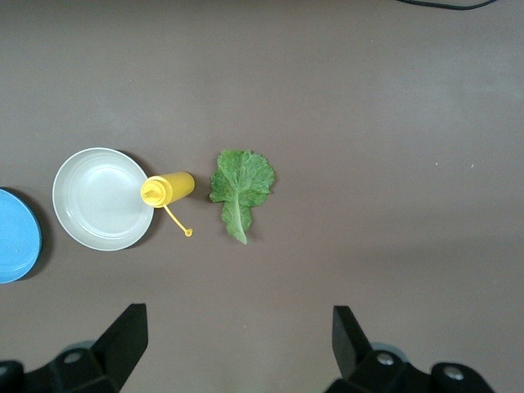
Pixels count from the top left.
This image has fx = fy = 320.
Give the distance from the end effector fingertips to the leaf. Report lengths in millimetres. Digits only.
Answer: 428
To line the hand up with the yellow squeeze bottle, how far left or right, and how far up or down? Report lengths in millimetres. Digits only. Use signs: + is right and up.
Answer: [-133, 36]
By how much should the gripper move forward to bring its tips level with the yellow squeeze bottle? Report lengths in millimetres. Digits only.
Answer: 301
